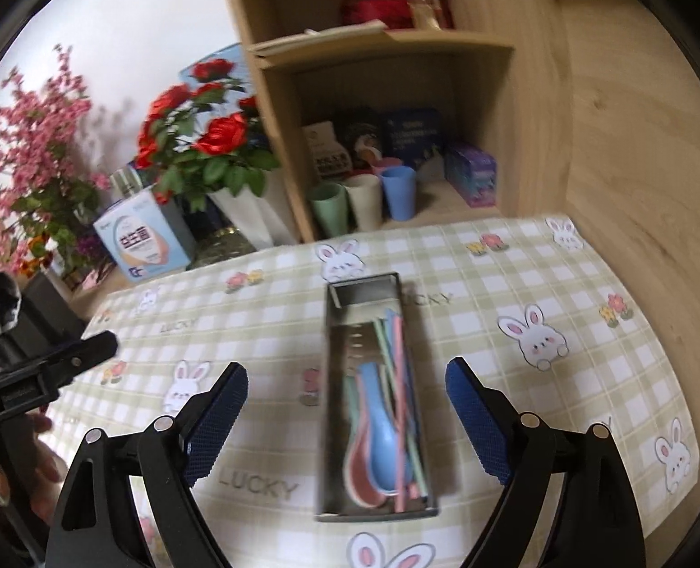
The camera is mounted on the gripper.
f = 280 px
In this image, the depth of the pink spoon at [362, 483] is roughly 7 inches.
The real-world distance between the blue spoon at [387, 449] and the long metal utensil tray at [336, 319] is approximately 7 inches.
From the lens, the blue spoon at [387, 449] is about 8 inches away.
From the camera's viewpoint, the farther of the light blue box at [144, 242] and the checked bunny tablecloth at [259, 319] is the light blue box.
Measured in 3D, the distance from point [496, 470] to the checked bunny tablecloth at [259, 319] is 15 inches.
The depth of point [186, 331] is 16 inches.
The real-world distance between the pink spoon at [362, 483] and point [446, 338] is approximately 8 inches.
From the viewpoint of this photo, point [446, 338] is 12 inches away.
